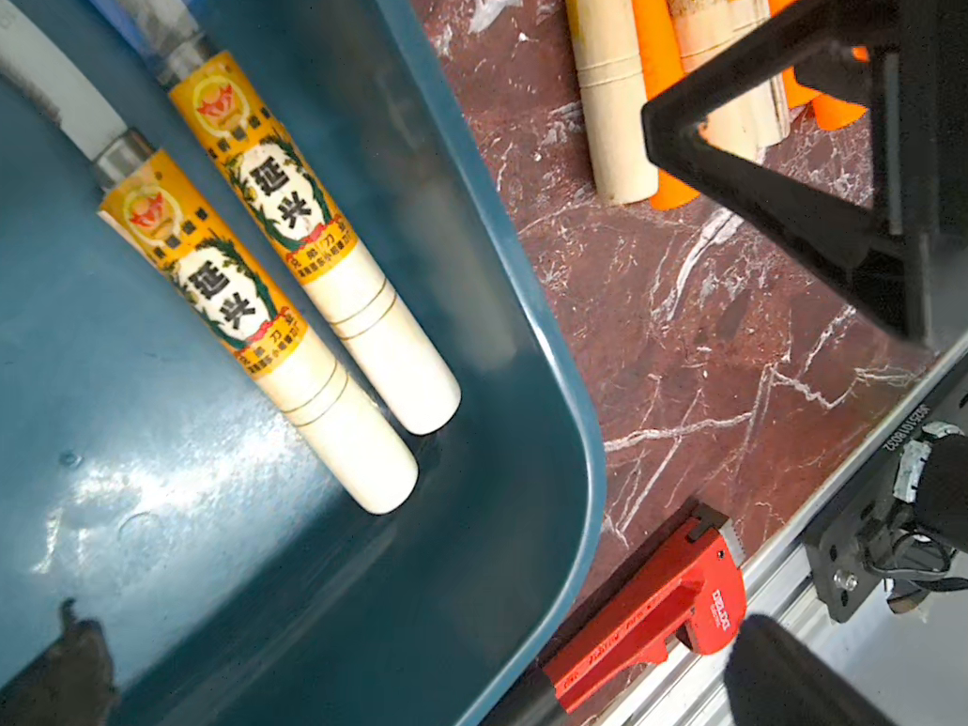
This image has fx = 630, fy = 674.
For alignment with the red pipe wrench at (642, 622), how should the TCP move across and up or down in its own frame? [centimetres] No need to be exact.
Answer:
11 right, 18 down
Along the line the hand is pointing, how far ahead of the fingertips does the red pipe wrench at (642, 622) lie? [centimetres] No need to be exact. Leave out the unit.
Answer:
14
